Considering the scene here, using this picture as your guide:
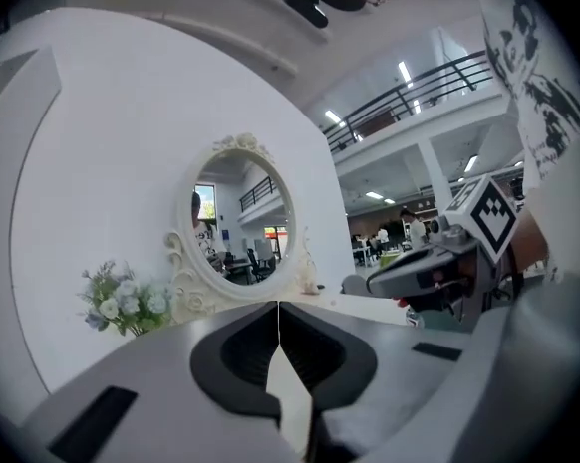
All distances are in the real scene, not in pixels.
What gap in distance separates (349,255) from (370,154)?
2.334m

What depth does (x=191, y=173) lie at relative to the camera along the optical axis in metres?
0.435

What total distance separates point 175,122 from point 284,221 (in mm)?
642

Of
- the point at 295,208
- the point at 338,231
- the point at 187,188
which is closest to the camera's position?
the point at 187,188

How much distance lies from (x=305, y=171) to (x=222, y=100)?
0.607 metres

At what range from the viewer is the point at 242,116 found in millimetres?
626

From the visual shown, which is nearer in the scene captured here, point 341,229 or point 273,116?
point 273,116

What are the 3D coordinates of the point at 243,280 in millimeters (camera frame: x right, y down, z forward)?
(-170, 182, 526)

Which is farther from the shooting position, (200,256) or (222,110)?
(222,110)

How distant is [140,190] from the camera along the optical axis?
1.087ft

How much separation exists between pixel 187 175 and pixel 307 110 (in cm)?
489.0

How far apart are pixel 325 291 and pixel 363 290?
49.1 cm

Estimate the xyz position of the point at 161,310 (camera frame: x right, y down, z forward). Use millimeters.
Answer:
(-296, 188, 259)

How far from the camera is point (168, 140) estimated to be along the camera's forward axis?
396 millimetres

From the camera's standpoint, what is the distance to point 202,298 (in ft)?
1.323

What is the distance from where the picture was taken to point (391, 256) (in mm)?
3345

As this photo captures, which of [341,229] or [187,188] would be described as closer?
[187,188]

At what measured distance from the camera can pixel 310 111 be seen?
3836 mm

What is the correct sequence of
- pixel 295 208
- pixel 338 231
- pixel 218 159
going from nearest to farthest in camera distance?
pixel 218 159 < pixel 295 208 < pixel 338 231

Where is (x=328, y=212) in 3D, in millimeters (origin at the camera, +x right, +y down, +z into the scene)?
(255, -125, 986)

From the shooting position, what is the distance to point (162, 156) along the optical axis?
38.3cm

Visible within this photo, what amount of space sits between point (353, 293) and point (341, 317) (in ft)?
3.319

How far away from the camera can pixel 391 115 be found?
85.95 inches
